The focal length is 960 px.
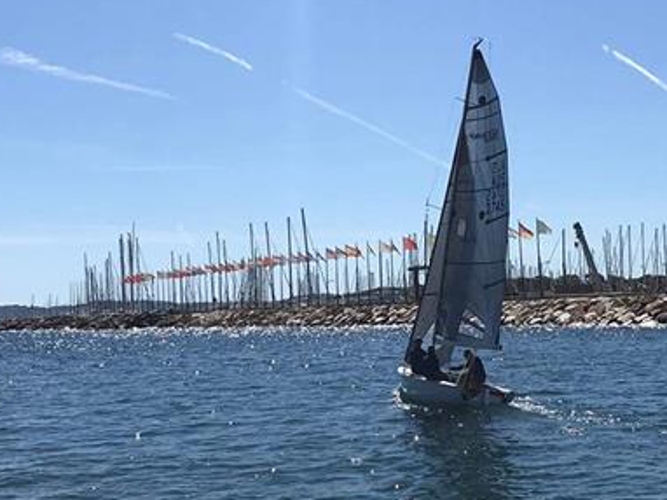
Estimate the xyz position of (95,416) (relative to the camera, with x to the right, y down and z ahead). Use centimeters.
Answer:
(-957, 676, 4024)

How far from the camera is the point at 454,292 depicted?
37.3 meters

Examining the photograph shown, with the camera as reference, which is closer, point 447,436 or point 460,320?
point 447,436

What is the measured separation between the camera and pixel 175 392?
51370 mm

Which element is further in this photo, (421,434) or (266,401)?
(266,401)

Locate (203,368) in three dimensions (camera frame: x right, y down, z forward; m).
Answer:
(-9.54, 8.76, 72.94)

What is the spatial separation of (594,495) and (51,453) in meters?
17.0

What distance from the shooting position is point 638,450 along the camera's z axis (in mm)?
25553

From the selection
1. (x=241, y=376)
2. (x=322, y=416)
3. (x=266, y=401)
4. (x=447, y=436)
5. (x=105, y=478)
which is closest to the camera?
(x=105, y=478)

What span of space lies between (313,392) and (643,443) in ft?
75.0

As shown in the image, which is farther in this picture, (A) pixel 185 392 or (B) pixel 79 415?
(A) pixel 185 392

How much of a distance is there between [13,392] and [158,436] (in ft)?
82.5

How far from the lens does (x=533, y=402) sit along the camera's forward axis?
37052 mm

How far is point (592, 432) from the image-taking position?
95.8 ft

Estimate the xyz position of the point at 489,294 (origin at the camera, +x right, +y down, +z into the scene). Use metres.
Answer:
(6.09, 1.74, 36.97)

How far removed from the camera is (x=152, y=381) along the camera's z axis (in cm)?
5996

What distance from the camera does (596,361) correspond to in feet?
198

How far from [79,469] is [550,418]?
15.4 m

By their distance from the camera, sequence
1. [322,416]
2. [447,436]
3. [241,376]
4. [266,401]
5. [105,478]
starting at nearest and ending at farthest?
[105,478] → [447,436] → [322,416] → [266,401] → [241,376]

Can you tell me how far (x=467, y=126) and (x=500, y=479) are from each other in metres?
17.6

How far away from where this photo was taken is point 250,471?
25242 millimetres

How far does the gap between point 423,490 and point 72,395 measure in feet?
110

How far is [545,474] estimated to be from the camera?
22999 millimetres
